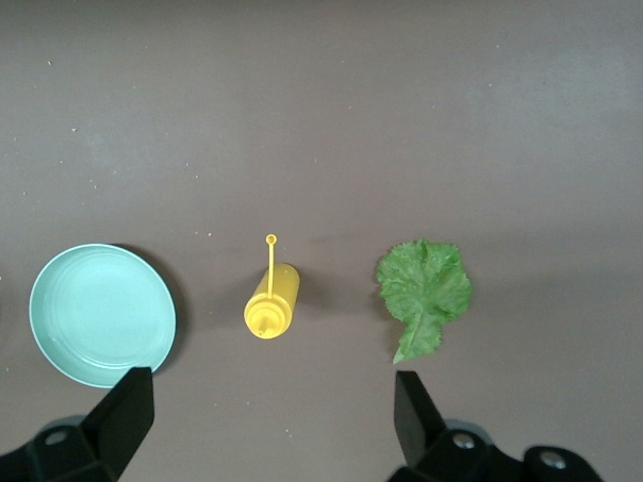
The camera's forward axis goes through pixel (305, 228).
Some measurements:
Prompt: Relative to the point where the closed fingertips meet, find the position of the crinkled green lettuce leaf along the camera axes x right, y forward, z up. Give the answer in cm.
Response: (16.5, 36.8, -1.0)

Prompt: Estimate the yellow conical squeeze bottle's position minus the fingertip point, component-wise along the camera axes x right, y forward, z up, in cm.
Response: (-2.5, 23.3, -2.3)

